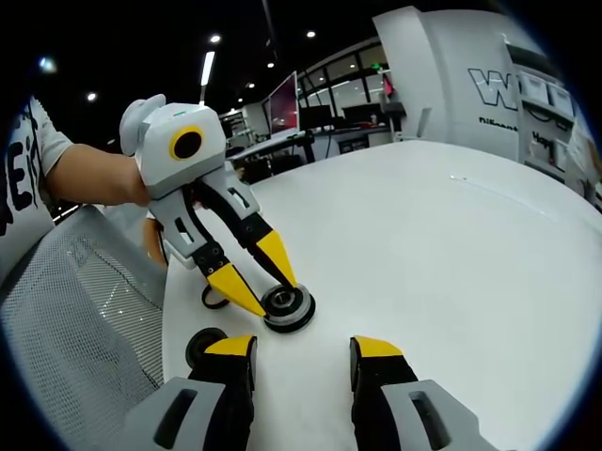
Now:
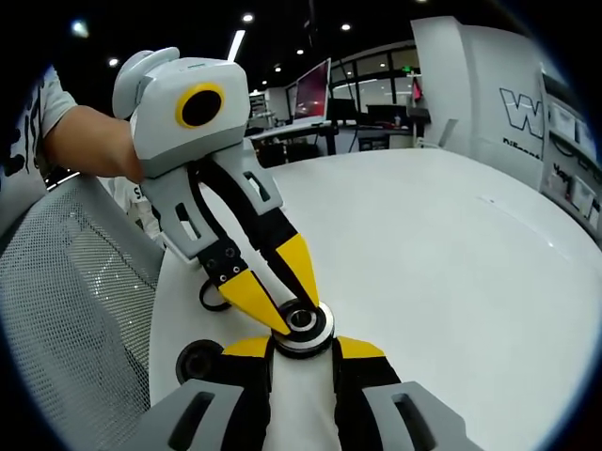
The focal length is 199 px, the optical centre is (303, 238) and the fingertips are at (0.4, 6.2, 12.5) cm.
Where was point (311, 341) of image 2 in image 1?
[291, 314]
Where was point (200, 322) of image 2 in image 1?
[204, 318]
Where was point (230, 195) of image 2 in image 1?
[219, 207]
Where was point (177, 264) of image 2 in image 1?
[181, 272]
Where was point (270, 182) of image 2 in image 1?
[249, 193]
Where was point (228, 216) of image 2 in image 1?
[218, 224]
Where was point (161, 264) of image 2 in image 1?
[166, 276]
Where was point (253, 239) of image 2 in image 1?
[240, 239]
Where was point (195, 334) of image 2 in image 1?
[201, 325]
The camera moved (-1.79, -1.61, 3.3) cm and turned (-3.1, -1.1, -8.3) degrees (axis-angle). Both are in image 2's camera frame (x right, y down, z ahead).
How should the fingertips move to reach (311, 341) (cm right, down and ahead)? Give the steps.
In image 1: (291, 314)
Lens distortion: too large to triangulate
Depth by eye ≈ 11.1 cm
Right of the camera ≈ 0.5 cm
Down from the camera ≈ 6.3 cm
Offset = (right, down, depth) - fingertips = (0.5, 6.3, 11.1) - (0.4, 6.2, 12.5) = (0.1, 0.1, -1.4) cm
Would the fingertips close on that exact spot? yes
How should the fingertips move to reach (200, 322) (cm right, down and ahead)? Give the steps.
In image 1: (204, 318)
Lens distortion: too large to triangulate
Depth by eye ≈ 14.5 cm
Right of the camera ≈ -8.9 cm
Down from the camera ≈ 7.3 cm
Offset = (right, down, depth) - fingertips = (-8.9, 7.3, 14.5) - (0.4, 6.2, 12.5) = (-9.3, 1.1, 2.0) cm
Would the fingertips close on that exact spot? no
